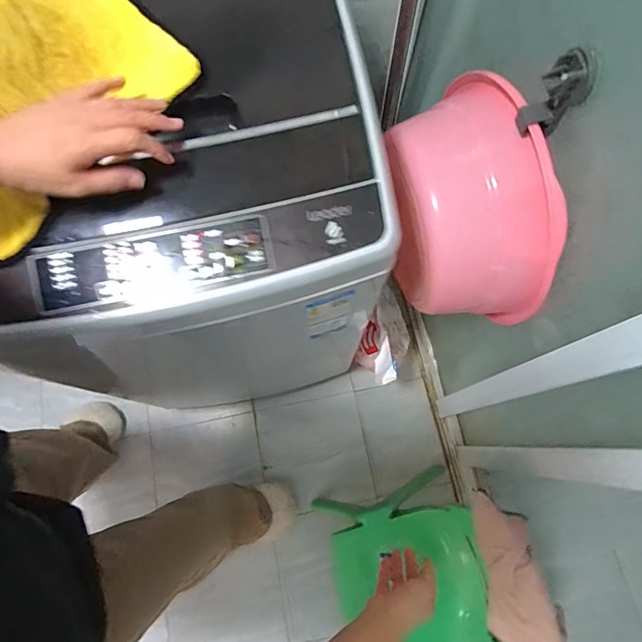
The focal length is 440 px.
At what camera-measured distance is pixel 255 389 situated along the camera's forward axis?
116.7cm

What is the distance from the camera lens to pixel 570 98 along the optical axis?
1.600 ft

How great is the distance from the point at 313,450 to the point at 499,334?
590 millimetres

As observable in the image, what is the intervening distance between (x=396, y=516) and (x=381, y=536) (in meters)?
0.055

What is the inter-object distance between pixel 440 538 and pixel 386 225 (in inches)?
25.94

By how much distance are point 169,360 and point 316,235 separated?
0.626 metres

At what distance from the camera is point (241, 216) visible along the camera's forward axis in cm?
45.8

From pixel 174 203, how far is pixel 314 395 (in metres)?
0.877

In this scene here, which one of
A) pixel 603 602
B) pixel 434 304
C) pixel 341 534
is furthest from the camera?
pixel 603 602

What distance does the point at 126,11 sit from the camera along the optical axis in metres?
0.481

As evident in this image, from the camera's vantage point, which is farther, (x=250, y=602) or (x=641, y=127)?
(x=250, y=602)

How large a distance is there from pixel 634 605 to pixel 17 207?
57.01 inches

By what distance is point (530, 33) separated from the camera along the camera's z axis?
582mm

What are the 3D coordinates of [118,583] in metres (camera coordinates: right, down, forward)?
(-0.265, 0.343, 0.569)

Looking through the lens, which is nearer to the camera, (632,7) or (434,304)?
(632,7)

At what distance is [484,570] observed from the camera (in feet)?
2.519

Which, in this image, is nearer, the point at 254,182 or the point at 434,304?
the point at 254,182

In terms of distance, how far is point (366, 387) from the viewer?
1.240 m

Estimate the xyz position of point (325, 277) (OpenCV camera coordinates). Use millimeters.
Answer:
(5, -48, 477)

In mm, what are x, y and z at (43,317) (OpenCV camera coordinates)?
(-281, -4, 442)

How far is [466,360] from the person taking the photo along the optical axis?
46.77 inches

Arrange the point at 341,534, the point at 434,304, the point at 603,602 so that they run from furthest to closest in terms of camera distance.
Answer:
the point at 603,602, the point at 341,534, the point at 434,304

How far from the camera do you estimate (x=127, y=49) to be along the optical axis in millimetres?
473
